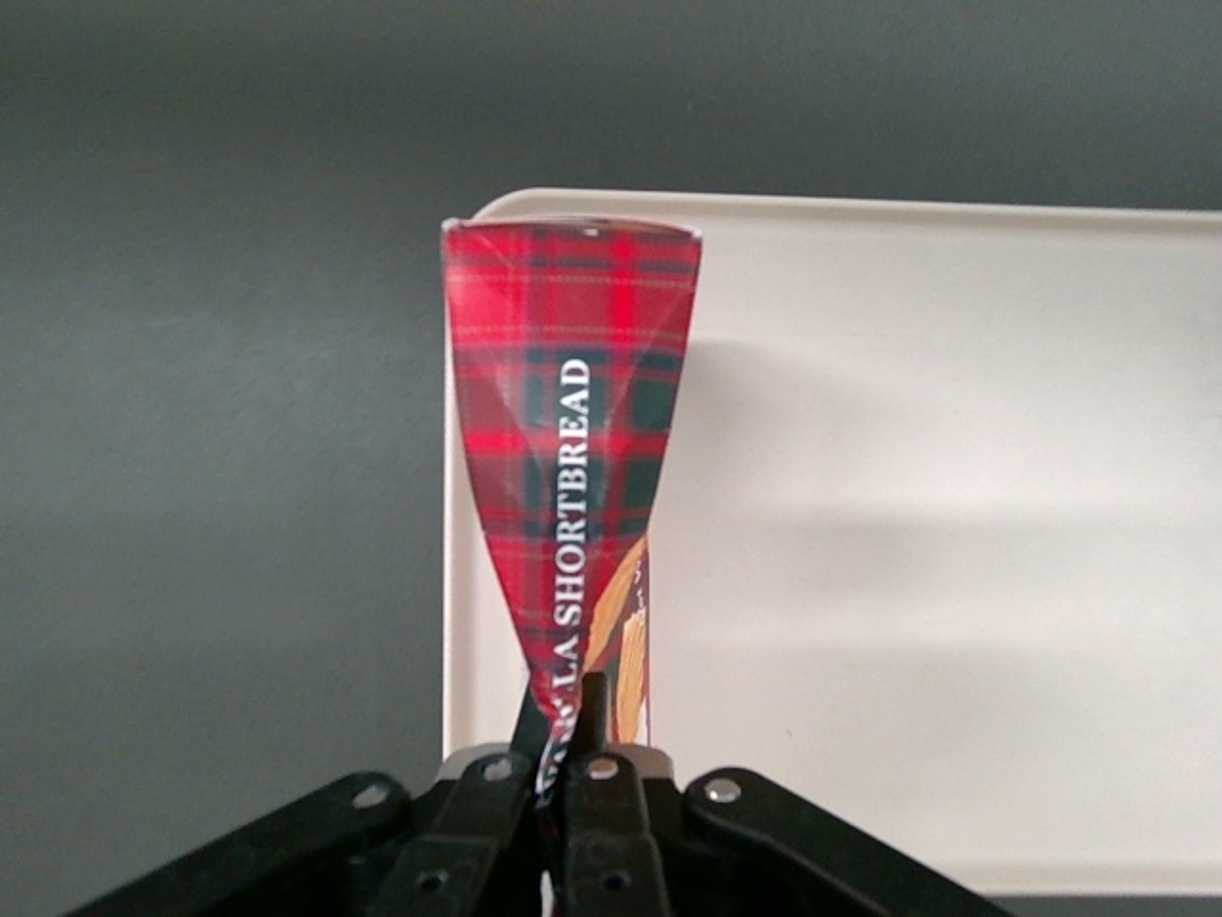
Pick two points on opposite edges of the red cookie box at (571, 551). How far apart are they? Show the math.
Actual size ≈ 8.2 cm
Opposite edges: (571, 222), (571, 740)
Apparent size = 740 − 222 = 518 px
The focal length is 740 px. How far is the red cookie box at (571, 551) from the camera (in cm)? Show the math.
Depth = focal length × actual size / apparent size = 740 × 8.2 / 518 = 11.7 cm
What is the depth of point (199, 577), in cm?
28.2
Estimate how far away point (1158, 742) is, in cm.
29.5
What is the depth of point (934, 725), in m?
0.292
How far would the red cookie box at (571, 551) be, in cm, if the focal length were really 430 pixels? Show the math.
Depth = focal length × actual size / apparent size = 430 × 8.2 / 518 = 6.8 cm
